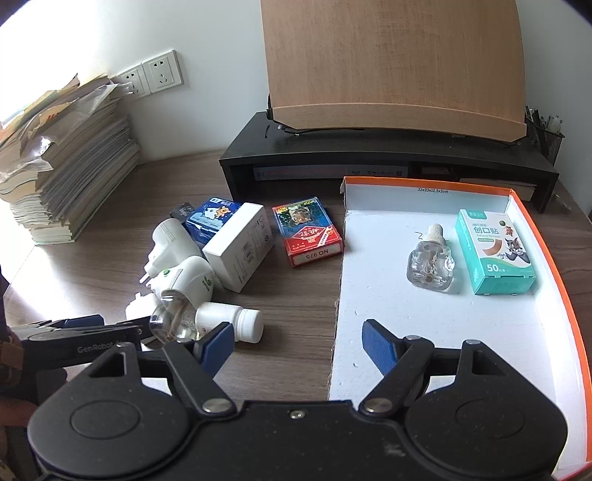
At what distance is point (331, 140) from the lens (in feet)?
1.09

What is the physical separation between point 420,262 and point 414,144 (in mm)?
162

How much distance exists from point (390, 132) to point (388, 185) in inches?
3.50

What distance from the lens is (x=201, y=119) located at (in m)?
0.51

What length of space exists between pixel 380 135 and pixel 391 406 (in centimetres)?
34.6

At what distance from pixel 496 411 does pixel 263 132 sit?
41.6 centimetres

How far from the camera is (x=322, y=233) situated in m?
0.30

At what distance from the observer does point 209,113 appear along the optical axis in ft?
1.62

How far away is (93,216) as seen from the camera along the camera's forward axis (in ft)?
1.50

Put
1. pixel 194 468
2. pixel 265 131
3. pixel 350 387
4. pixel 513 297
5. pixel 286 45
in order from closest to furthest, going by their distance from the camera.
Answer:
pixel 194 468 < pixel 350 387 < pixel 513 297 < pixel 286 45 < pixel 265 131

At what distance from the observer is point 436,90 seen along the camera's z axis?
0.943 feet

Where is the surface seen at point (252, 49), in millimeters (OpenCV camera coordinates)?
(-81, -380, 389)

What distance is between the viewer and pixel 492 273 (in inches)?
8.33

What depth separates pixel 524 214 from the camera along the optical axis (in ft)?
0.79

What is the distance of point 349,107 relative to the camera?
0.32 meters

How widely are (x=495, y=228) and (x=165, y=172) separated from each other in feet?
1.93

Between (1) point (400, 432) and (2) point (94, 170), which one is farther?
(2) point (94, 170)

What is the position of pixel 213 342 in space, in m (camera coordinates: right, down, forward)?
(-0.033, 0.033, 0.103)

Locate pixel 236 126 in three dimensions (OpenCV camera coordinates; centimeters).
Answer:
(-12.5, -27.3, 51.2)

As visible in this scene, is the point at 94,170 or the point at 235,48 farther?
the point at 94,170

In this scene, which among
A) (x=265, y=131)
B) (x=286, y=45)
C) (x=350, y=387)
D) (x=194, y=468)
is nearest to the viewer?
(x=194, y=468)

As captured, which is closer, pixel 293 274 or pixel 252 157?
pixel 293 274

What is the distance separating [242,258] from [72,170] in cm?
43.0
